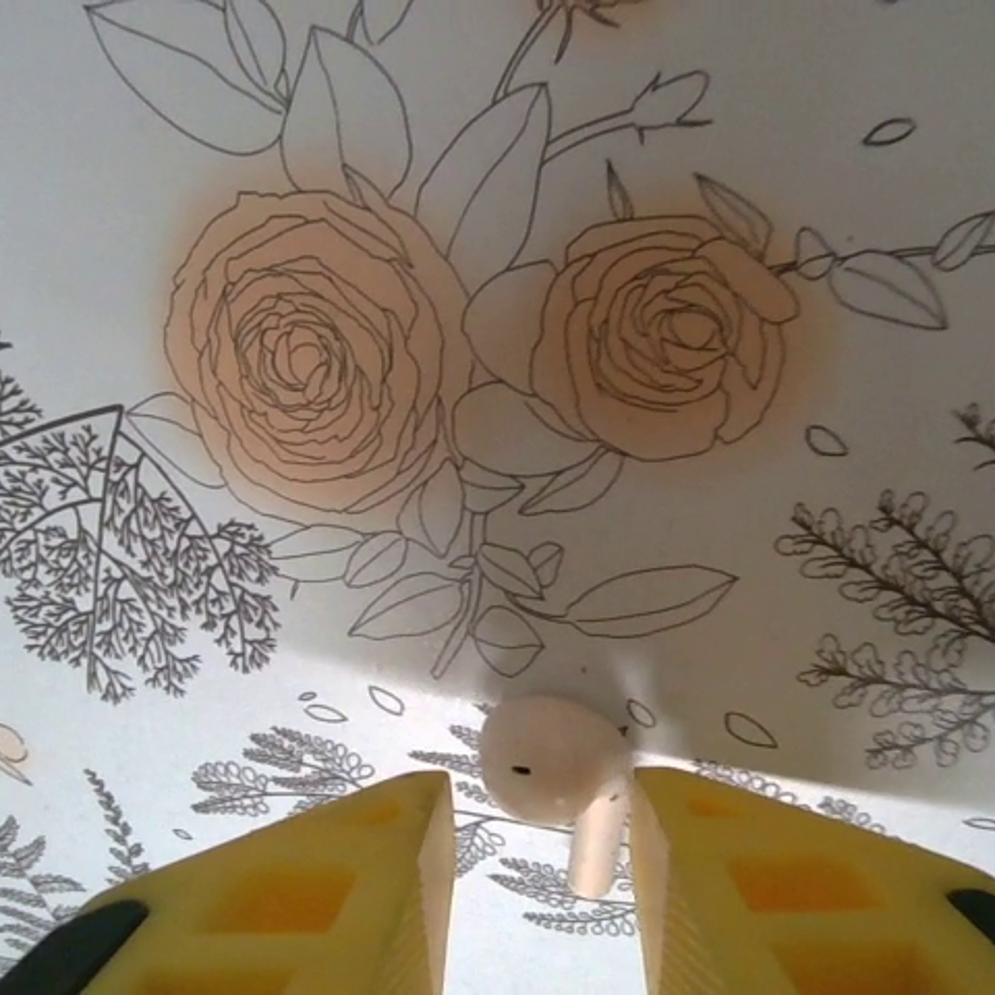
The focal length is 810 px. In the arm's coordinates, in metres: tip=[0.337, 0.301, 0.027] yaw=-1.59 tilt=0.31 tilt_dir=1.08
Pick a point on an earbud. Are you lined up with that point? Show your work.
Earbud: at (560, 772)
Spot straight below the gripper: (555, 775)
Gap right in the image ≈ 0.001 m
Gap up in the image ≈ 0.000 m
Image right, in the arm's axes = (cos(yaw), sin(yaw)) = (cos(-1.59), sin(-1.59)) = (-0.019, -1.000)
Image up, in the arm's axes = (-sin(yaw), cos(yaw)) = (1.000, -0.019)
Move = gap right * image right + gap up * image up = 0.001 * (-0.019, -1.000) + 0.000 * (1.000, -0.019) = (0.000, -0.001) m
Target = tip + move = (0.337, 0.301) + (0.000, -0.001) = (0.337, 0.300) m
Length of the move = sqrt(0.000^2 + (-0.001)^2) = 0.001 m
Lined up (within 0.02 m)? 0.001 < 0.02, so yes
